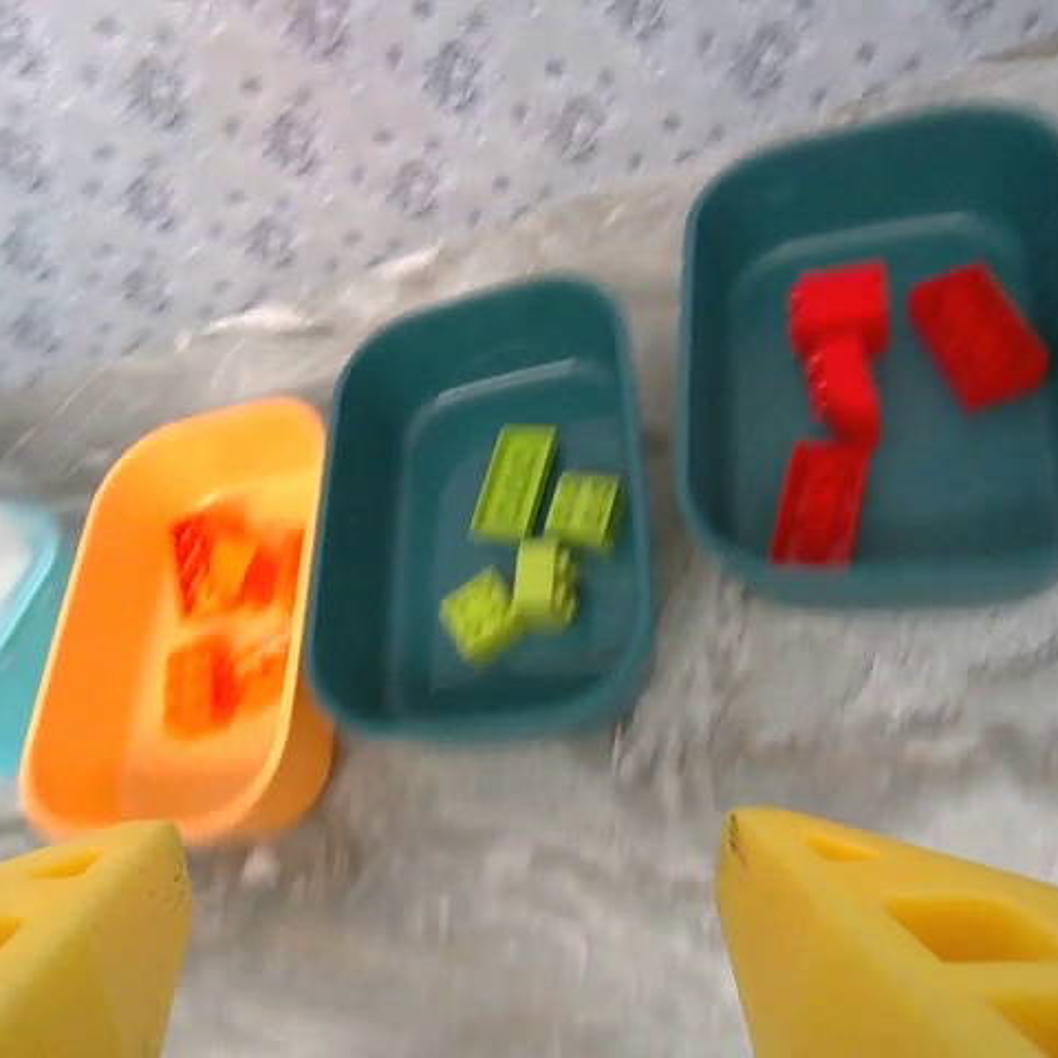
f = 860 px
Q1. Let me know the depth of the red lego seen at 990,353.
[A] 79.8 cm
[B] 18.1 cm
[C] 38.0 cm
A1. C

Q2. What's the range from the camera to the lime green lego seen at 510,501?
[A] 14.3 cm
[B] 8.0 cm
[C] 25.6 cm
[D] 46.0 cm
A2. D

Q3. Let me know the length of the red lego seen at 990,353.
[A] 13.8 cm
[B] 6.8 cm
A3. B

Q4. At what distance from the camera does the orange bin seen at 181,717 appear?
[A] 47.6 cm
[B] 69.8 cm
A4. A

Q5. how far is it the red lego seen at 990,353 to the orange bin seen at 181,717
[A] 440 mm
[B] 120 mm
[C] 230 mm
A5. A

